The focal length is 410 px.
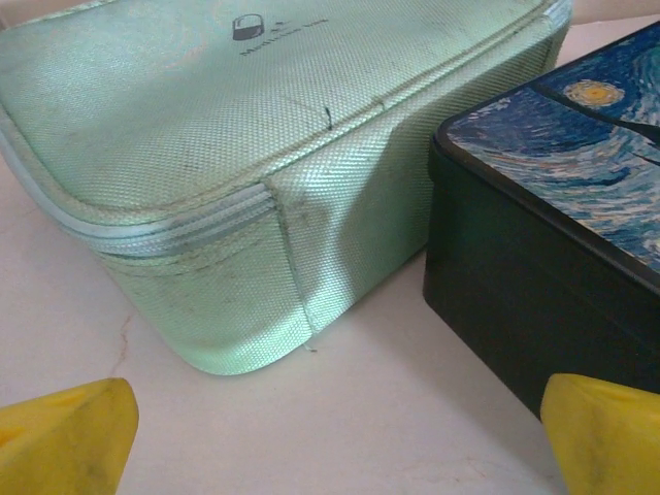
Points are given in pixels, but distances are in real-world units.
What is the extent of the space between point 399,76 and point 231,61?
73 millimetres

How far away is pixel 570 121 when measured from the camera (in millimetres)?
127

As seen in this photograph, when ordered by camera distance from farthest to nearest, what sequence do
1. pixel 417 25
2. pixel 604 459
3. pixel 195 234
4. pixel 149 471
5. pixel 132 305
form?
pixel 132 305 > pixel 417 25 > pixel 149 471 > pixel 195 234 > pixel 604 459

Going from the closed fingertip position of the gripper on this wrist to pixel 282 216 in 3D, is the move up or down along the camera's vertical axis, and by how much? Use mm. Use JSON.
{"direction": "up", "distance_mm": 44}

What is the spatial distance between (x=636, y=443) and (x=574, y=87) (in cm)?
11.9

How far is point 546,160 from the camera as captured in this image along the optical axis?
0.384ft

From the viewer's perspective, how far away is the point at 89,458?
79mm

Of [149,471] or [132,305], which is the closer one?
[149,471]

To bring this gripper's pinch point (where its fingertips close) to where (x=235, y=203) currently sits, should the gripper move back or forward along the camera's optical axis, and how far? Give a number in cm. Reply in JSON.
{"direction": "forward", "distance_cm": 1.9}

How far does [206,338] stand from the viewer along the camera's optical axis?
0.478ft

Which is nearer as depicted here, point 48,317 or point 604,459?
point 604,459

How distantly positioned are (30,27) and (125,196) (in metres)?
0.18

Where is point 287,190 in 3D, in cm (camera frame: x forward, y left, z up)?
(11.7, 1.2, 1.6)

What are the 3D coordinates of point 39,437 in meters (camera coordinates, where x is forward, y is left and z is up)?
(0.067, 0.048, -0.032)

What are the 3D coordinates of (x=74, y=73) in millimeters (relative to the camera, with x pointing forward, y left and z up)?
(177, 113, 76)

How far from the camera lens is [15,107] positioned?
6.32 inches

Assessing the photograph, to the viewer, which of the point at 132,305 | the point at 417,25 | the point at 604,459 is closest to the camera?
the point at 604,459

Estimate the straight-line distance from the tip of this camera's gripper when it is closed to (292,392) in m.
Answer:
0.08

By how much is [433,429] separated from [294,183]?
10.4 cm

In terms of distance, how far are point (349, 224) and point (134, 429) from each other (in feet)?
0.29

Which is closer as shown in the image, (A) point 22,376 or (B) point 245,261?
(B) point 245,261

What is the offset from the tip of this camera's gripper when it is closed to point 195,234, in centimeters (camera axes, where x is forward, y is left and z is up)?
(1.8, 3.9, 3.8)

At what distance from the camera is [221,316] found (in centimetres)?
13.8

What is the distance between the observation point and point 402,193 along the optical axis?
0.520 ft

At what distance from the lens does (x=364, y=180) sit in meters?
0.14

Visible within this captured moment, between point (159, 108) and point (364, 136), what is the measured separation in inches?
3.08

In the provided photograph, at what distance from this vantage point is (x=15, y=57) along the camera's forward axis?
0.639 feet
